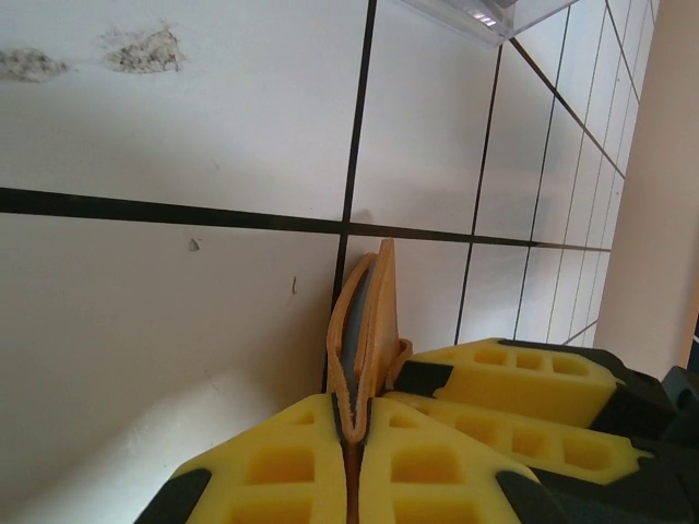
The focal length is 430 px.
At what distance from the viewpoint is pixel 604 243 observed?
542 mm

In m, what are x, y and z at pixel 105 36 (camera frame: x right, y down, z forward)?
(-0.042, -0.040, 0.075)

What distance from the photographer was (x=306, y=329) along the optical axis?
5.08 inches

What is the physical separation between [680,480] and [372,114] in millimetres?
121

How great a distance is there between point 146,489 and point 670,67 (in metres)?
0.774

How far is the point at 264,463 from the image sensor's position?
2.73 inches

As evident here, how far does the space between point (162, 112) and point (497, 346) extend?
0.124 meters

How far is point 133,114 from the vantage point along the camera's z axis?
0.081 metres

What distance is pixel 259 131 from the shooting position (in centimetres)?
10.4

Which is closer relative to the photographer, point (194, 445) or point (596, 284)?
point (194, 445)

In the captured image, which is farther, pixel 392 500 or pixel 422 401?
pixel 422 401

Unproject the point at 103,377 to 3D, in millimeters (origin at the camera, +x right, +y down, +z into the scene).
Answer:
(-48, 22, 84)

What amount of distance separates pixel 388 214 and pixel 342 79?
4.9 cm

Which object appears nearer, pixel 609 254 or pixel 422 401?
pixel 422 401

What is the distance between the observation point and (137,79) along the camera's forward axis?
8.0cm

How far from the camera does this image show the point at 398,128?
149mm

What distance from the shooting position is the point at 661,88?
1.972ft

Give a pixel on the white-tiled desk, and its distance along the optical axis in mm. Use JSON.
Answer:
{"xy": [164, 142], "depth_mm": 86}
